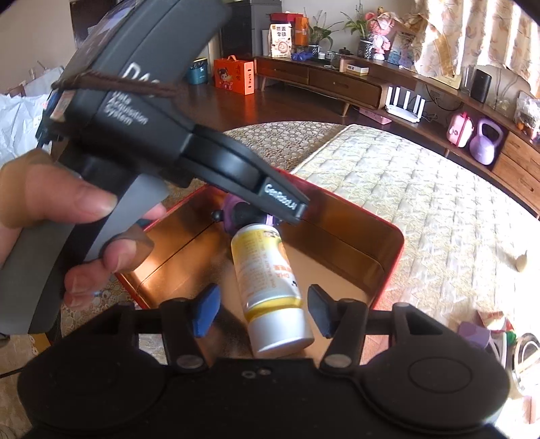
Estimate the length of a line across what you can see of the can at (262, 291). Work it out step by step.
Physical size ≈ 4.4 cm
Edges: (240, 298), (296, 281)
Size in the image = √((296 − 240)² + (298 − 281)²) = 59 px
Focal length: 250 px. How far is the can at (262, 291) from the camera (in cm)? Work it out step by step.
Depth = focal length × physical size / size in the image = 250 × 4.4 / 59 = 18.6 cm
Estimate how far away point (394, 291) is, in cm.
22.8
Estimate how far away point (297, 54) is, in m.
1.63
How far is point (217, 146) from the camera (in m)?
0.10
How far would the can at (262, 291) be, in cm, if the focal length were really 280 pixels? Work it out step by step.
Depth = focal length × physical size / size in the image = 280 × 4.4 / 59 = 20.9 cm
